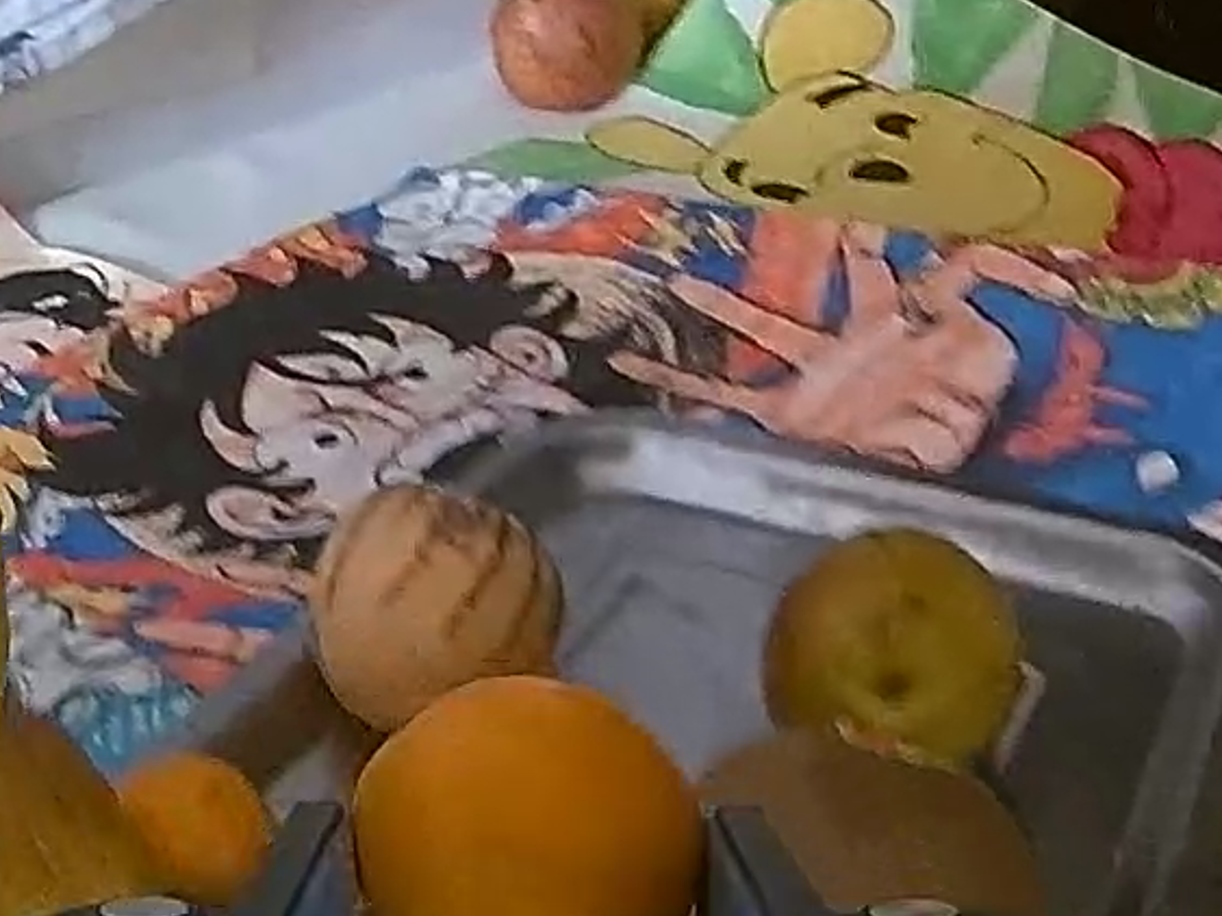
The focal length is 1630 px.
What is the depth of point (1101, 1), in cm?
83.9
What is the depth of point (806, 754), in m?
0.27
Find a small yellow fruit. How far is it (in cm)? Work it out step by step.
Location: (430, 591)
Endpoints: (315, 637), (543, 549)
Size in the image = √((543 − 315)² + (637 − 549)²) = 244 px
Physical size ≈ 5.1 cm
Distance = focal length × physical size / size in the image = 1630 × 5.1 / 244 = 34.1 cm
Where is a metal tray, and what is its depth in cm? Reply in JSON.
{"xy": [673, 532], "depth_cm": 41.1}
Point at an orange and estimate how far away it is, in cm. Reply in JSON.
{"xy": [528, 836], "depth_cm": 13.3}
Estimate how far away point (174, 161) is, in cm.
64.1
